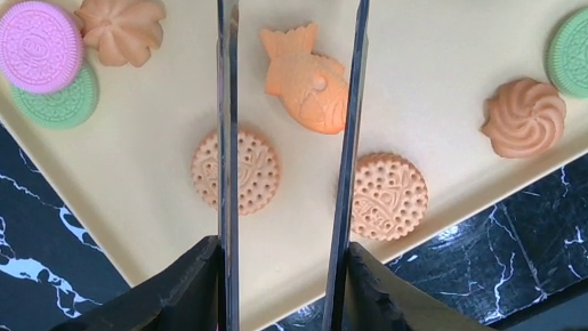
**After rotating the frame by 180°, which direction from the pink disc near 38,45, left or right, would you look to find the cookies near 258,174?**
left

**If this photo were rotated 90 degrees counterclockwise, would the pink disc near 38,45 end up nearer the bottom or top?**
bottom

